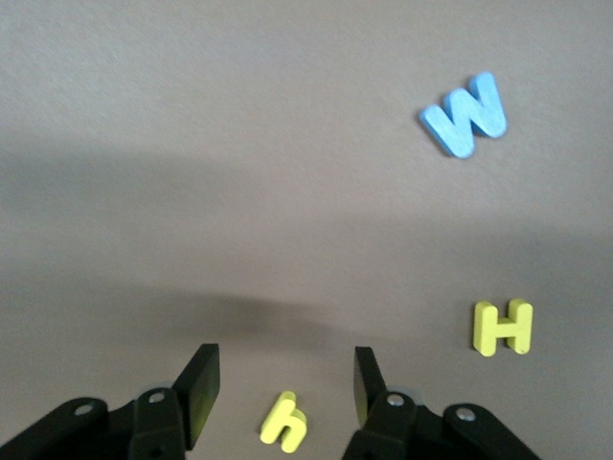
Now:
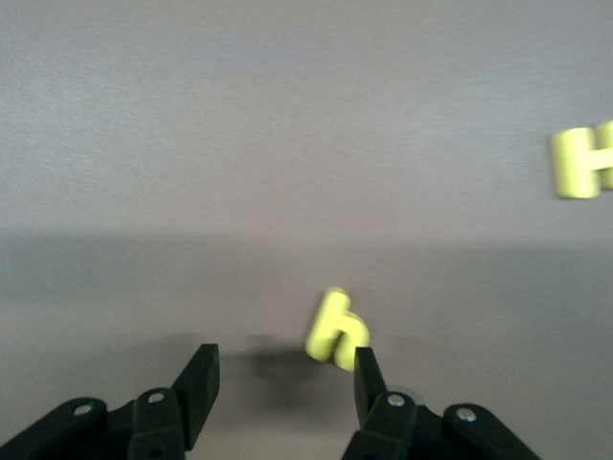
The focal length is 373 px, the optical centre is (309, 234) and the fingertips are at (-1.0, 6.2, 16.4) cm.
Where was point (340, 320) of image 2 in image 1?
[287, 419]
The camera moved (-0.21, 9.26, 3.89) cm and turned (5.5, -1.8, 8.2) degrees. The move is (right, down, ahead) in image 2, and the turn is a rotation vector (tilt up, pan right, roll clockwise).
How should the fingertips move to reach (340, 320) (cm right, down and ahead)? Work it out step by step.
In image 1: (287, 419)
Lens distortion: small
With the camera's turn undone = (287, 419) rotated by (-5.5, 1.8, -8.2) degrees = (329, 466)
Parallax in y = 466 − 320 = 146 px
Pixels from centre = 466 − 234 = 232 px
Depth = (focal length × move down − pixels from centre × move ahead) / parallax = (373 × 9.26 − 232 × 3.89) / 146 = (3453.98 − 902.48) / 146 = 2551.5 / 146 = 17.5 cm
Right of the camera = (x − centre x) × depth / focal length = (340 − 309) × 17.5 / 373 = 1.5 cm
Down from the camera = (y − centre y) × depth / focal length = (320 − 234) × 17.5 / 373 = 4.0 cm
Offset = (right, down, depth) − fingertips = (1.5, 4.0, 17.5) − (-1.0, 6.2, 16.4) = (2.5, -2.2, 1.1) cm
Between the fingers? no
